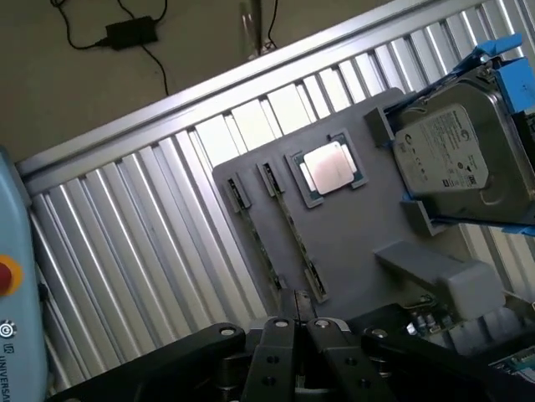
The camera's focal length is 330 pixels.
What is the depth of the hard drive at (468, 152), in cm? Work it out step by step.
True size ≈ 10.0 cm
Endpoints: (438, 89), (503, 223)
Size in pixels = √((503 − 438)² + (223 − 89)²) = 149 px
Depth = focal length × true size / size in pixels = 330 × 10.0 / 149 = 22.1 cm
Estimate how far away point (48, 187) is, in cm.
32.9
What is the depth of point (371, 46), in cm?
33.2
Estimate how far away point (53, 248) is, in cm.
33.2
